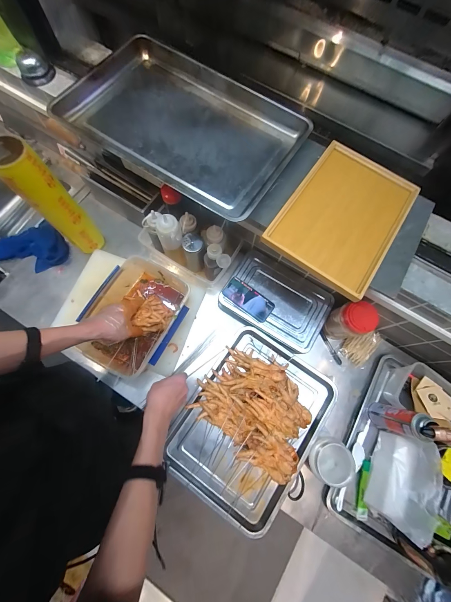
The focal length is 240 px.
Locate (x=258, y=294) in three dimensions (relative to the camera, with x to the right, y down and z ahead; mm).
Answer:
(102, -21, 734)

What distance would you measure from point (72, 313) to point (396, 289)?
89.8cm

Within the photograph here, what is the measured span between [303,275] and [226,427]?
503mm

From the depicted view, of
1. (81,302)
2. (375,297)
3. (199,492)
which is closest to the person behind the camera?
(199,492)

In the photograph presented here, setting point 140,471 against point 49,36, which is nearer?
point 140,471

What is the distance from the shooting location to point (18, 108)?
85.6 cm

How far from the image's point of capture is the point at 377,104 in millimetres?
1454

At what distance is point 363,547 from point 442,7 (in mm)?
2200

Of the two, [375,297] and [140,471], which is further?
[375,297]

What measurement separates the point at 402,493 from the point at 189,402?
56.8 centimetres

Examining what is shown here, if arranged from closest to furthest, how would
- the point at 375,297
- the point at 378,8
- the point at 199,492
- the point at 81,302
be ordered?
the point at 199,492
the point at 375,297
the point at 81,302
the point at 378,8

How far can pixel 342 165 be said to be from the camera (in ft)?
2.047

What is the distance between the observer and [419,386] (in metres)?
0.712

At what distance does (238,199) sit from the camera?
1.955ft

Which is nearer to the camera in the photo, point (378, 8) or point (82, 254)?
point (82, 254)

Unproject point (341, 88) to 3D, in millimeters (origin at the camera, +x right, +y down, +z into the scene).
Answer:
(702, -1287, 1449)

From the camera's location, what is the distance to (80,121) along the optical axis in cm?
63.1

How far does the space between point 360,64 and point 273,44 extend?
1.627 ft

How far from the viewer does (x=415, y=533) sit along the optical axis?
535mm

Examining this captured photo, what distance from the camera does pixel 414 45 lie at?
128.3cm

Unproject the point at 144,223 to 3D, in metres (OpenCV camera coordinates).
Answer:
(-0.229, -0.220, 0.676)

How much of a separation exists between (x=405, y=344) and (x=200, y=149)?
33.53 inches

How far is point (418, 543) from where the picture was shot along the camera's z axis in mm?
530
